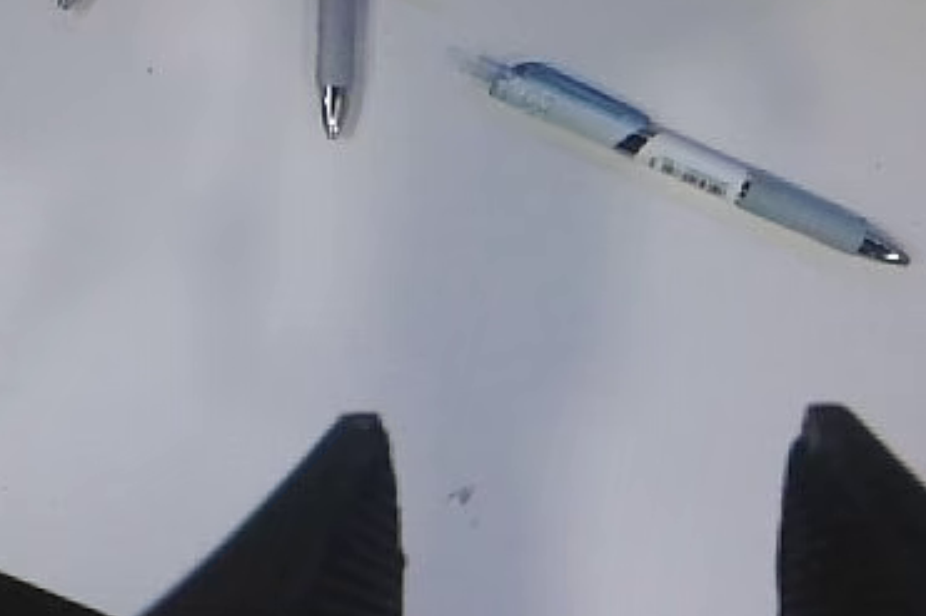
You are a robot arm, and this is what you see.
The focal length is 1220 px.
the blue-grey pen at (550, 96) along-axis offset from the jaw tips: 25.3 centimeters
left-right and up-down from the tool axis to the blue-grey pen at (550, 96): 0.4 centimeters left / 5.6 centimeters down
